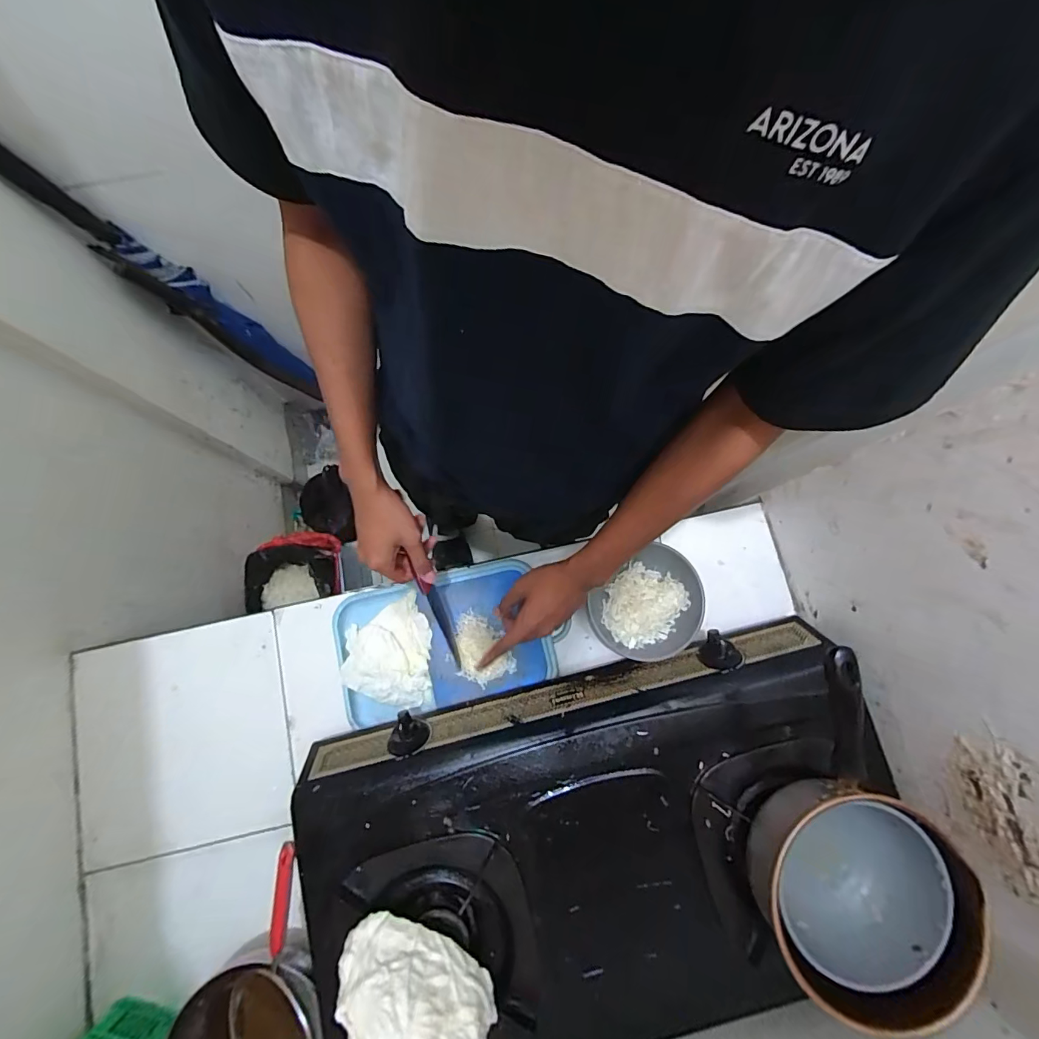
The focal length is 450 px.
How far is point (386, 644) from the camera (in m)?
0.634
